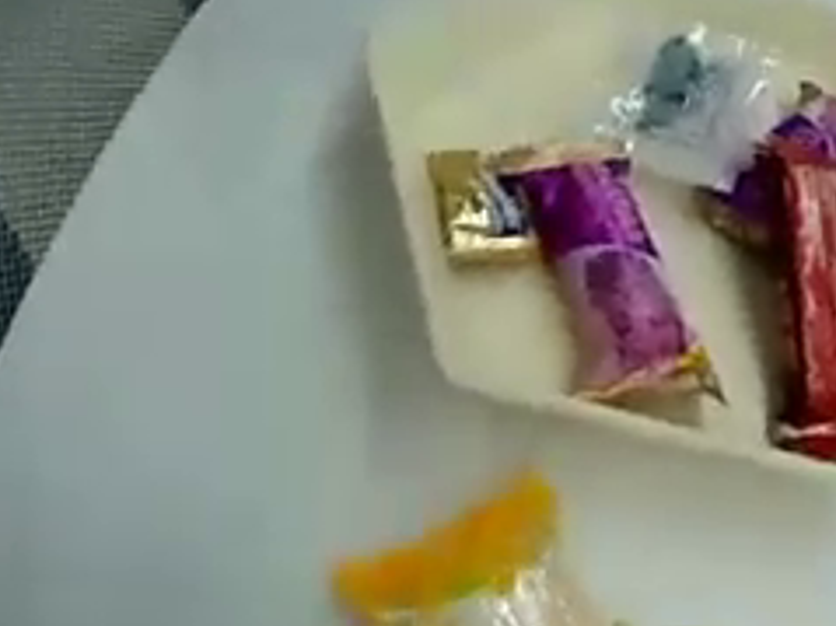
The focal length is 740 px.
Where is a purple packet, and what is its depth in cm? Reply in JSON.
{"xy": [631, 333], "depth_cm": 17.3}
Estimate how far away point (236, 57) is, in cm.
24.3
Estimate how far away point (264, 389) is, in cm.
17.8
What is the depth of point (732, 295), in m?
0.206
